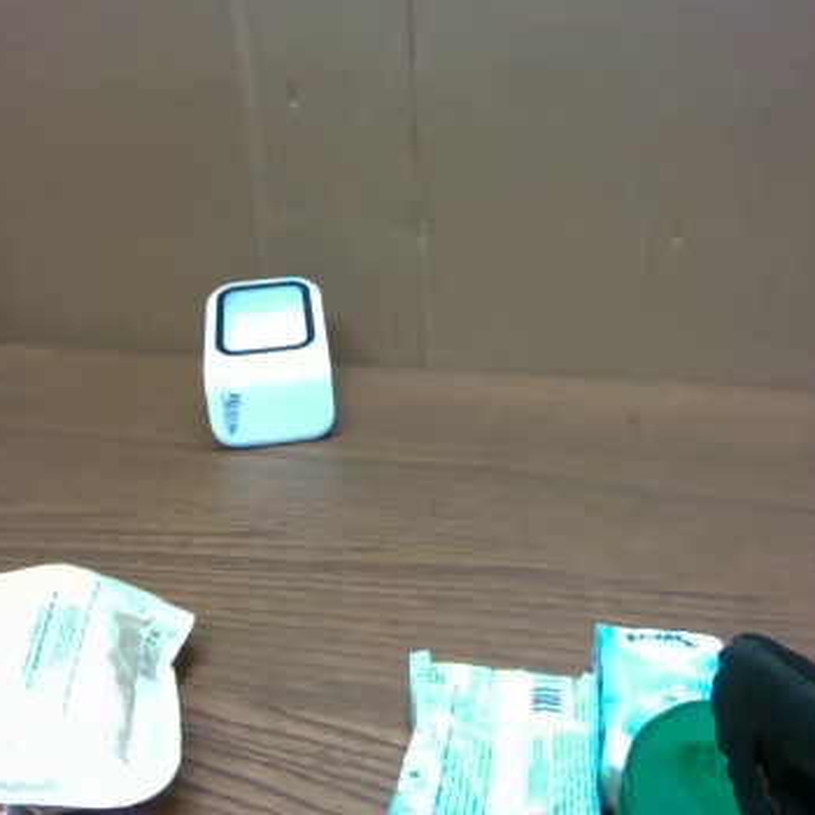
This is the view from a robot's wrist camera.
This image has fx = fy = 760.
### sideways move needed to align with the green packet located at (x=504, y=746), in millimeters?
The side offset from the fingertips to the green packet located at (x=504, y=746) works out to 54 mm to the right.

### Would the gripper still be short of the green packet located at (x=504, y=746) after advancing 210 mm in the direction it points?
Nope.

